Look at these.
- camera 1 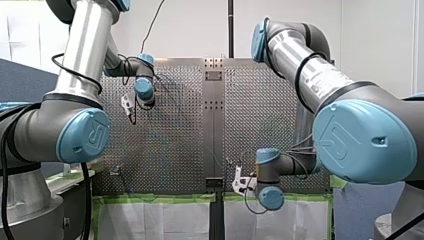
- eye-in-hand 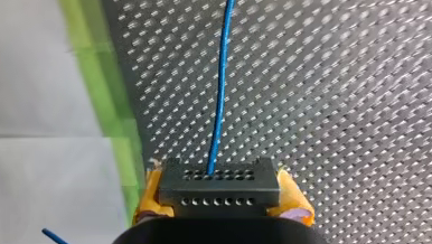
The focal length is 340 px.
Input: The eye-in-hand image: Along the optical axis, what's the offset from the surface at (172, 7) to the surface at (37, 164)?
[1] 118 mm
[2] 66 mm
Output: [1] 118 mm
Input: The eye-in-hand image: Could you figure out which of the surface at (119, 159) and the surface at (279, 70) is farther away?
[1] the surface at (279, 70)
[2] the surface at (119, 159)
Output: [2] the surface at (119, 159)
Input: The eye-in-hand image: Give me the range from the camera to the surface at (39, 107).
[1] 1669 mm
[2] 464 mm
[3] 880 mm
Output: [2] 464 mm
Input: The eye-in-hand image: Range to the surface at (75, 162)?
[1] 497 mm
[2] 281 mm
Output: [1] 497 mm
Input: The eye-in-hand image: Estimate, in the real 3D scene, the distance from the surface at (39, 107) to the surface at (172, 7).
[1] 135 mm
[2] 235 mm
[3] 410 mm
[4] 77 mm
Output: [2] 235 mm
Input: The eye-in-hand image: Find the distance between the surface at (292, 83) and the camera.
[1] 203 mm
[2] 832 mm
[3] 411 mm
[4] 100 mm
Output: [3] 411 mm
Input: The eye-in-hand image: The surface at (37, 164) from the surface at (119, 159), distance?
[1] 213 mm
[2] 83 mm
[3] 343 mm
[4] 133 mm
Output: [4] 133 mm
